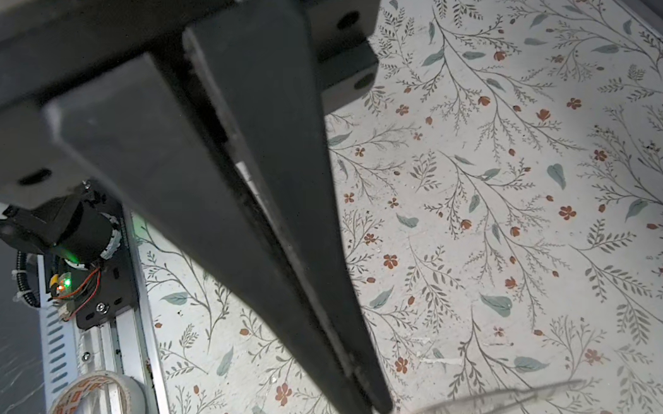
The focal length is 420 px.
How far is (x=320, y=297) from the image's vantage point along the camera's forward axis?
82mm

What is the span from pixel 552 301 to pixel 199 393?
14.68 inches

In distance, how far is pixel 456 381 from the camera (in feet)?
1.294

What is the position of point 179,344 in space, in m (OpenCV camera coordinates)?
(-0.162, 0.142, 0.489)

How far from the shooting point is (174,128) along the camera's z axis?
0.246ft

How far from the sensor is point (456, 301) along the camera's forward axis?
427 millimetres

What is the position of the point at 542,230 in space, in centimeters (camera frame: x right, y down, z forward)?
(23.1, 2.4, 43.4)

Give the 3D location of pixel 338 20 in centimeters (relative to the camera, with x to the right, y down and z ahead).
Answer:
(0.3, -4.5, 11.2)

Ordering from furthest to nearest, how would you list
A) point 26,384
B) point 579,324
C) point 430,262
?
point 26,384 → point 430,262 → point 579,324

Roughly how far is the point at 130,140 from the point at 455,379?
1.290ft

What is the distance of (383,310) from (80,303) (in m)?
0.357

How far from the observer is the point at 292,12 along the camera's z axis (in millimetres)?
76

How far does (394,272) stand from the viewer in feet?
1.506

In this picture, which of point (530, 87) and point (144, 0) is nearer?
point (144, 0)

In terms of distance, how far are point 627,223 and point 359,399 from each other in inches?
17.74

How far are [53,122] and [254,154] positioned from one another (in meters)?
0.030

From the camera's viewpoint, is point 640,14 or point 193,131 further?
point 640,14

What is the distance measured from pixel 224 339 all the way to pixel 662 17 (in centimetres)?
68.6

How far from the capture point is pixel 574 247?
0.417 m

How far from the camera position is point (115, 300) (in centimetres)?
52.9

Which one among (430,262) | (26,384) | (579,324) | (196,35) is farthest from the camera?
(26,384)

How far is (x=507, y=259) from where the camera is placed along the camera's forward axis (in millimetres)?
432

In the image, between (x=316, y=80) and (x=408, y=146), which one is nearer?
(x=316, y=80)
